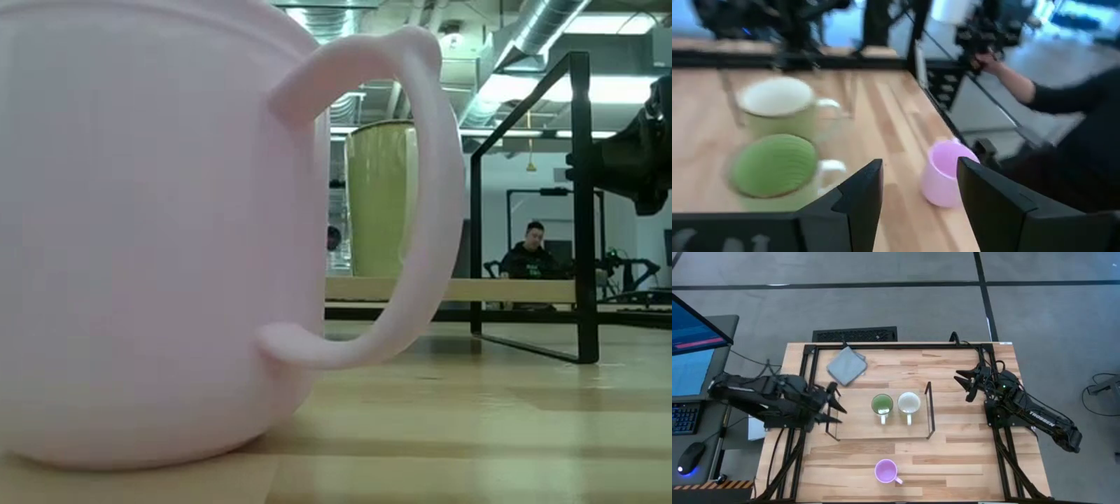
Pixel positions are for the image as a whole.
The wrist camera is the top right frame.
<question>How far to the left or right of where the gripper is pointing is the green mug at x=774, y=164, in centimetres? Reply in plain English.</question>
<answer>For the fingers to line up with the green mug at x=774, y=164, the hand should shift 15.1 cm left.</answer>
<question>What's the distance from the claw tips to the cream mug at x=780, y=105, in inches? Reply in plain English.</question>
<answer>The distance from the fingertips to the cream mug at x=780, y=105 is 10.5 in.</answer>
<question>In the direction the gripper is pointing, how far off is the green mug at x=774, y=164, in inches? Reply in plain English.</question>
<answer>In the gripper's forward direction, the gap from the tips to the green mug at x=774, y=164 measures 5.1 in.</answer>
